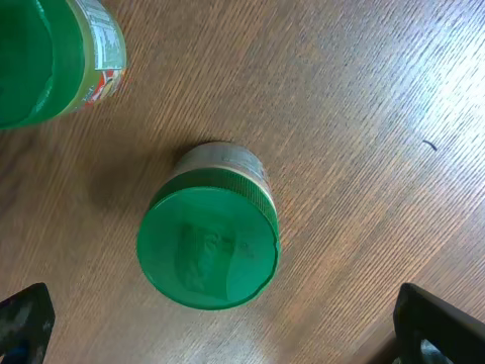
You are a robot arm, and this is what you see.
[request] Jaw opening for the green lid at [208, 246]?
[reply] Maybe 62 mm.
